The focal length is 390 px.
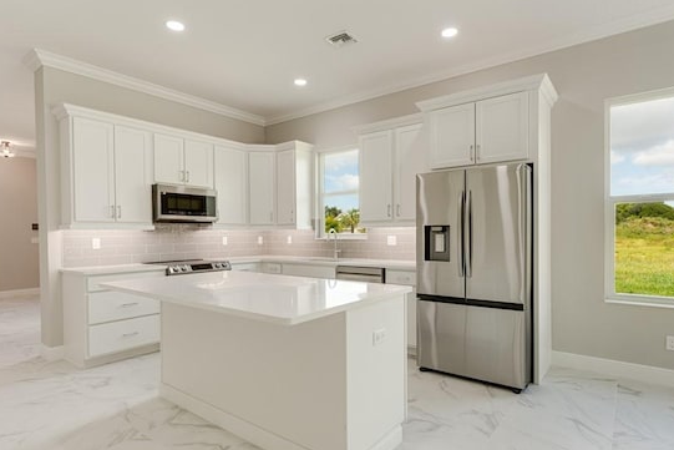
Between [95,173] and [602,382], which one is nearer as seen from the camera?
[602,382]

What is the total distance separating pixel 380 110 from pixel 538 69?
178 centimetres

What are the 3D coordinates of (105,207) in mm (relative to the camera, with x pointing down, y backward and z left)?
(-167, -4005, 2306)

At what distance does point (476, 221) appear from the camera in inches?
124

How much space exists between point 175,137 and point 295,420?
3643mm

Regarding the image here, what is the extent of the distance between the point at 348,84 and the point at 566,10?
7.54ft

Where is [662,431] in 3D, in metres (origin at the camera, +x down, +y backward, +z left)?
(1.27, -2.26, -1.99)

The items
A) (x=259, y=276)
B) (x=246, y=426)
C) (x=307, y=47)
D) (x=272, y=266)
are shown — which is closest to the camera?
(x=246, y=426)

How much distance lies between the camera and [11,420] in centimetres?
266

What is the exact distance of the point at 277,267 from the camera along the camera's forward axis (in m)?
4.98

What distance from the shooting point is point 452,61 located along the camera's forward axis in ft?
13.0

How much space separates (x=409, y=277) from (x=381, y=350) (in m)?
1.72

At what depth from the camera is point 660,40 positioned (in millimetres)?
3052

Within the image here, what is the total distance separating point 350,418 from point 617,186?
301cm

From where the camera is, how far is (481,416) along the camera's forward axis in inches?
100

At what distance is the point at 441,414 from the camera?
8.48ft

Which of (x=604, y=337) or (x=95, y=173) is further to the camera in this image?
(x=95, y=173)

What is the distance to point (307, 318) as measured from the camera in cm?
155

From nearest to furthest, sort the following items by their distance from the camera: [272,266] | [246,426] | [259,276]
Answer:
[246,426], [259,276], [272,266]

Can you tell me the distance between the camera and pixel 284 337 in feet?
7.03

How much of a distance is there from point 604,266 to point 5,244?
10.1 metres

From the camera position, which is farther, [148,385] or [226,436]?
[148,385]

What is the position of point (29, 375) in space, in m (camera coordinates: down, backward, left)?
(1.34, -3.53, 2.73)
